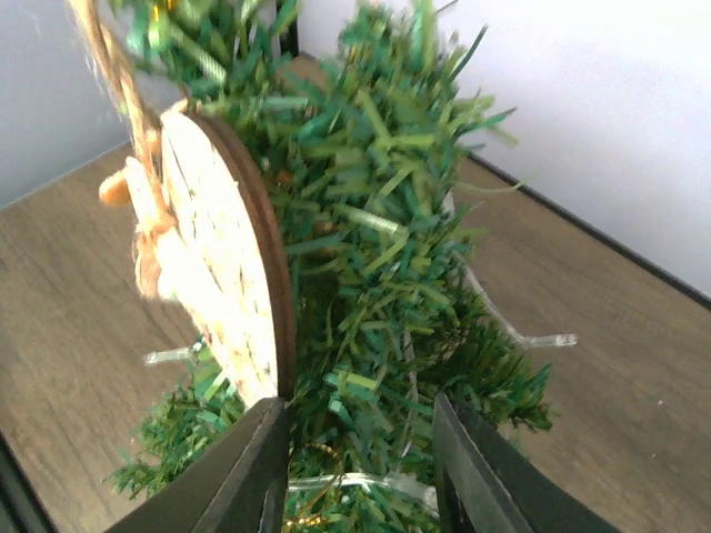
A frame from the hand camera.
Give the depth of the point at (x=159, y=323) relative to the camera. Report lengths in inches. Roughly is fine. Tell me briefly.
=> From the viewpoint of this photo, the point at (x=159, y=323) is 21 in away.
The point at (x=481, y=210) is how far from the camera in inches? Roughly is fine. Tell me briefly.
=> The point at (x=481, y=210) is at a depth of 26 in.
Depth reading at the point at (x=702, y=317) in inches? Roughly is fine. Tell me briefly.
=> Seen from the camera, the point at (x=702, y=317) lies at a depth of 22 in.
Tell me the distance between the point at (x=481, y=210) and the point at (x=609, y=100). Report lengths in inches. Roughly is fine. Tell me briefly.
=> The point at (x=481, y=210) and the point at (x=609, y=100) are 8 in apart.
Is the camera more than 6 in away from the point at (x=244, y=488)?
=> No
